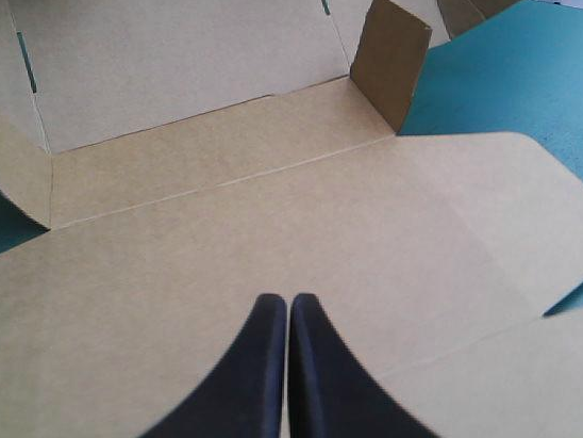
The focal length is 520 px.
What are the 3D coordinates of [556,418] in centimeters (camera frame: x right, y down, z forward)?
(13.2, 9.9, 27.2)

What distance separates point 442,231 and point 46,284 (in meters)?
0.27

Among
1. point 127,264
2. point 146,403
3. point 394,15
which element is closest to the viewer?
point 146,403

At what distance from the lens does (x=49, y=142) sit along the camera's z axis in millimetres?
469

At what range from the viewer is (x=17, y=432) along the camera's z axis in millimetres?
267

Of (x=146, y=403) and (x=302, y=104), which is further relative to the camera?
(x=302, y=104)

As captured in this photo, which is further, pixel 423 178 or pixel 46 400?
pixel 423 178

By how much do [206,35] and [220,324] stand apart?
0.31 m

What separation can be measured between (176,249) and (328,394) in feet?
0.95

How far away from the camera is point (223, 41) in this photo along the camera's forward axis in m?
0.51

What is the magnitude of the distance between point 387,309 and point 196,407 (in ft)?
0.84

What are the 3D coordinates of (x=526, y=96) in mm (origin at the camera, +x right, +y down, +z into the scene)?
(221, -116, 498)

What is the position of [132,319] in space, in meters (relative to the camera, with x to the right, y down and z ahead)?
(-0.095, 0.060, 0.317)

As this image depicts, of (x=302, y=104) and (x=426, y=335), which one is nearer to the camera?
(x=426, y=335)

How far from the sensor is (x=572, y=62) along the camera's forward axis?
0.55m

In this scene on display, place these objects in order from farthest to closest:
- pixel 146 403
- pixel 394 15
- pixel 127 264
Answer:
pixel 394 15
pixel 127 264
pixel 146 403

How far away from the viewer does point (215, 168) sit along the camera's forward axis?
42.2cm

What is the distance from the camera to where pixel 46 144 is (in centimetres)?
46.7

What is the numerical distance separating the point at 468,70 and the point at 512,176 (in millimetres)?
172

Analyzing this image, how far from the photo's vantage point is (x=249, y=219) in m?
0.38

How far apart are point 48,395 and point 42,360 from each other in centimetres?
2.4

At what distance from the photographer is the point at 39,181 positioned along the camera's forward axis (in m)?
0.40

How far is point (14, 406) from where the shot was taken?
10.92 inches
